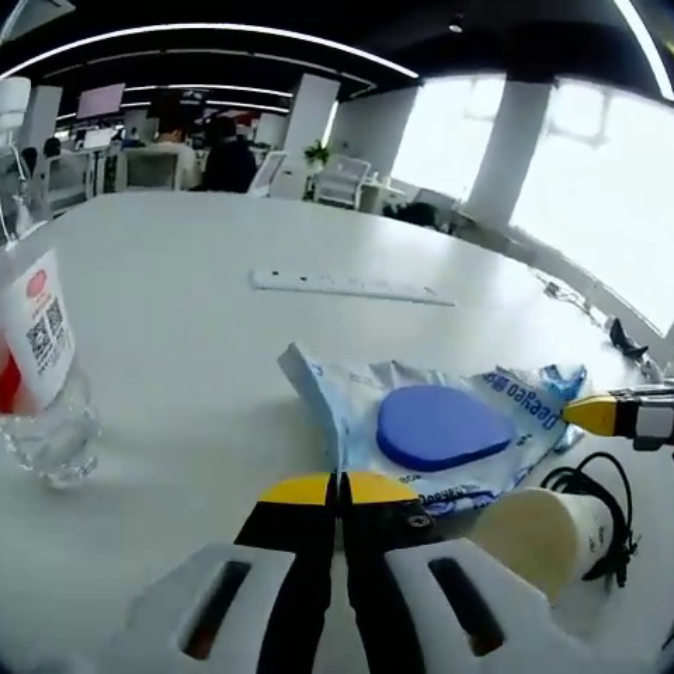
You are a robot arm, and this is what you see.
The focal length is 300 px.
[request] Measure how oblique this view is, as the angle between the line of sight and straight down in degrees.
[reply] 57°
